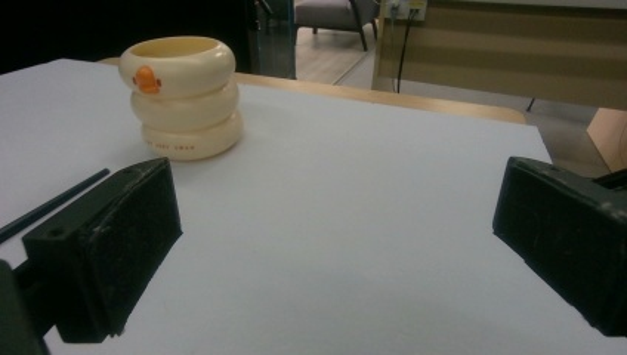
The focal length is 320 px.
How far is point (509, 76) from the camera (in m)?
1.380
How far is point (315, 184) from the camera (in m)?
0.286
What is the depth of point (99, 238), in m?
0.056
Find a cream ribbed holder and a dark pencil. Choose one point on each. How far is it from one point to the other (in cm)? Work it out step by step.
Cream ribbed holder: pixel (176, 70), depth ≈ 26.5 cm
Dark pencil: pixel (28, 218), depth ≈ 25.1 cm
Gap in the image plane ≈ 16.4 cm
Depth gap = 26.5 − 25.1 = 1.4 cm
Distance = √(gap in the image plane² + depth gap²) = √(16.4² + 1.4²) = 16.5 cm
